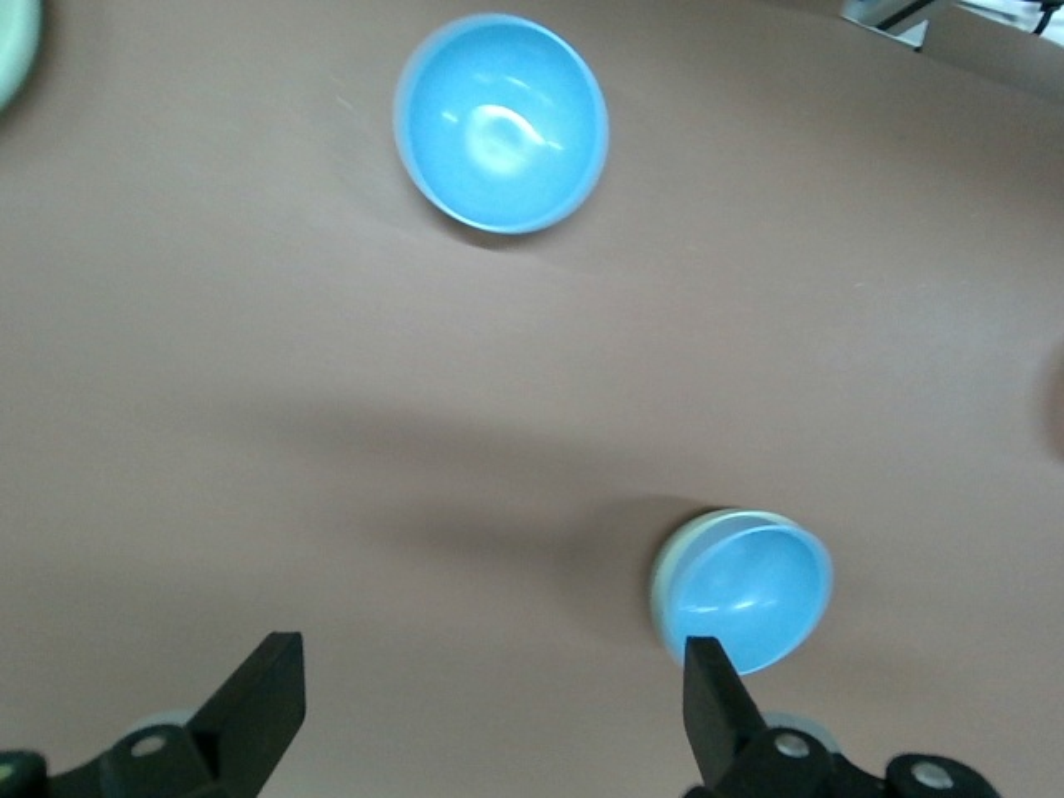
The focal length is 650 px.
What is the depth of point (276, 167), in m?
0.449
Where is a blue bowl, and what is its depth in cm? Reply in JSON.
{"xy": [501, 107], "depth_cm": 45.7}
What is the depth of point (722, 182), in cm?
49.6
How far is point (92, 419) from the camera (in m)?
0.455
